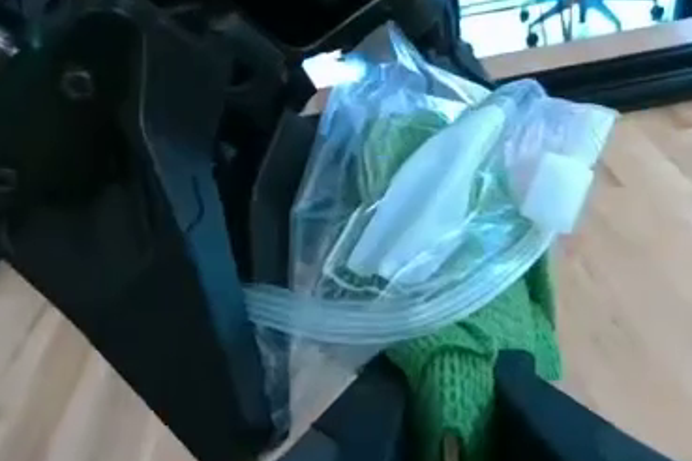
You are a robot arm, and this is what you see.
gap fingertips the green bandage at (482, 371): 1.9 centimeters
